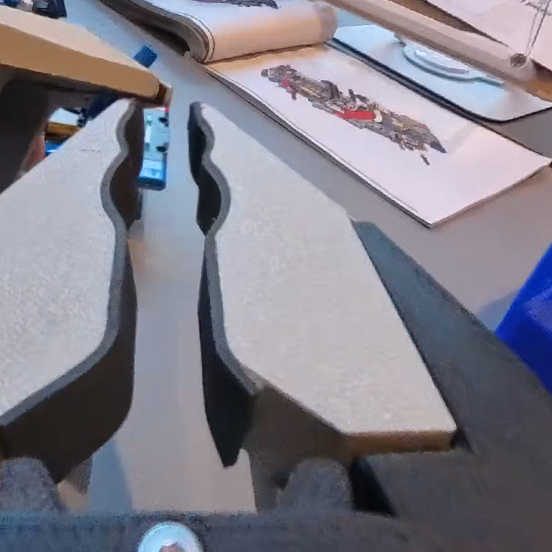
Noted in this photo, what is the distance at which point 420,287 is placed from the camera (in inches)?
3.55

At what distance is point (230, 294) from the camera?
84mm

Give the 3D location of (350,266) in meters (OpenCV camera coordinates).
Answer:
(0.010, -0.003, 0.091)

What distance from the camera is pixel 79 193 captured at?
3.76 inches

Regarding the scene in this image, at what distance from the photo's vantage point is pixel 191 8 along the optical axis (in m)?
0.508

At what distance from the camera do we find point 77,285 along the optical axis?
8.1 cm

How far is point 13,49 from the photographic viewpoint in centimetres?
12.0

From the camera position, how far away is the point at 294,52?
1.897 ft

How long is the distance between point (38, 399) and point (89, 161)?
52 millimetres

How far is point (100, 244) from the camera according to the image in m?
0.088

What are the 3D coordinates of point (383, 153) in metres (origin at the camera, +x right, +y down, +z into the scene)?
(0.081, -0.101, 0.469)

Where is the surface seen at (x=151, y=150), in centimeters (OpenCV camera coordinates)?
(-6.6, -6.7, 29.2)

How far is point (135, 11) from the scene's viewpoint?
1.755 feet
